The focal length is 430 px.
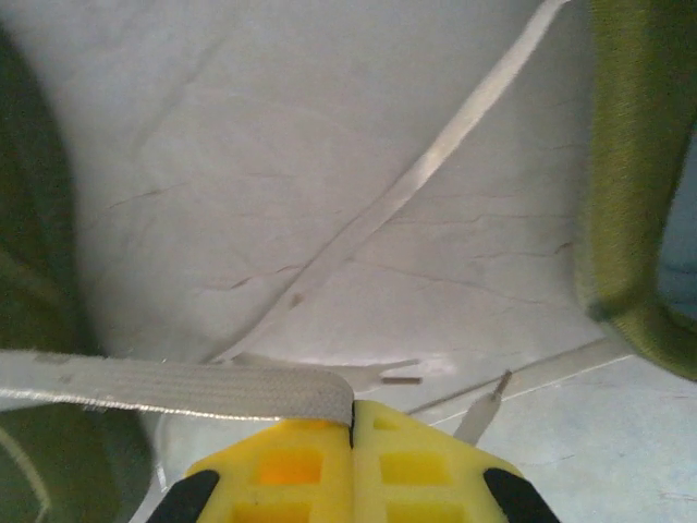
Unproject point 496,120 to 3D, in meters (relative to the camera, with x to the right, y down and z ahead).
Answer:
(0.058, -0.054, 0.163)

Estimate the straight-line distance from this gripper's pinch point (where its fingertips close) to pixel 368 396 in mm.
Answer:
112

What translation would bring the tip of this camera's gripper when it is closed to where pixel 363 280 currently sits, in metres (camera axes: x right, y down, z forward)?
(0.007, -0.027, 0.093)

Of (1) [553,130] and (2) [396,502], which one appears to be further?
(1) [553,130]

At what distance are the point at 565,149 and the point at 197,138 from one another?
14.7 cm

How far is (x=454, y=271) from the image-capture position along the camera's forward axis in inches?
7.11

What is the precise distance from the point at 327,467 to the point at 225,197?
14.0 cm

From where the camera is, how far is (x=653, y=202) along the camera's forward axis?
12.0cm

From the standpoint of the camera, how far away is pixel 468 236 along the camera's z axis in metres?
0.176

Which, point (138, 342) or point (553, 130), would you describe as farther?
point (138, 342)

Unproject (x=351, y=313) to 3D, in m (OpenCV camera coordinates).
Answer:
(0.004, 0.022, 0.191)

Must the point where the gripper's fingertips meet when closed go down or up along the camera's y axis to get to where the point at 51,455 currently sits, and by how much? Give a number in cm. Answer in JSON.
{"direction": "down", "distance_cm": 4.2}

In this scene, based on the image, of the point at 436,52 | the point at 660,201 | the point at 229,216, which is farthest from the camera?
the point at 229,216

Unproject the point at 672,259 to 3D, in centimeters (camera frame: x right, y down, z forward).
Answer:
(12.6, -0.1, 16.2)

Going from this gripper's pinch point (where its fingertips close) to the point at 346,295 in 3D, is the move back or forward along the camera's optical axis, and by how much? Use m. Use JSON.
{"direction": "forward", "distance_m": 0.096}

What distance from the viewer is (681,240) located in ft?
0.527

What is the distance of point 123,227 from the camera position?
0.632 feet

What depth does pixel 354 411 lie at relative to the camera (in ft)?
0.276

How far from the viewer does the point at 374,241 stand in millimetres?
181

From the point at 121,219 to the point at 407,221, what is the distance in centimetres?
12.8

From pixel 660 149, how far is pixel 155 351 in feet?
0.705

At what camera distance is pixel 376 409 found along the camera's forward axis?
0.278ft

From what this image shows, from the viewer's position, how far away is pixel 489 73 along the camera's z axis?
15.8cm

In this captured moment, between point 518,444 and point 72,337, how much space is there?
20.7 cm

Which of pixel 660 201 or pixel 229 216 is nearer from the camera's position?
pixel 660 201

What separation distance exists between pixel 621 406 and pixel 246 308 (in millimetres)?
174

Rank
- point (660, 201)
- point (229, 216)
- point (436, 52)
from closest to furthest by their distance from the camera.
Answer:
1. point (660, 201)
2. point (436, 52)
3. point (229, 216)
